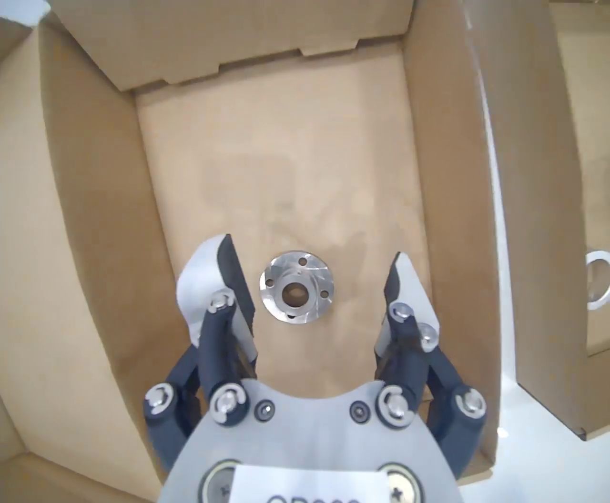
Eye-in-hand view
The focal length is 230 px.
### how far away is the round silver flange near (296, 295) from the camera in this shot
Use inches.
Roughly 6.9 in.

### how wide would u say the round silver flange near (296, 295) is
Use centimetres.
I'd estimate 5.6 cm.

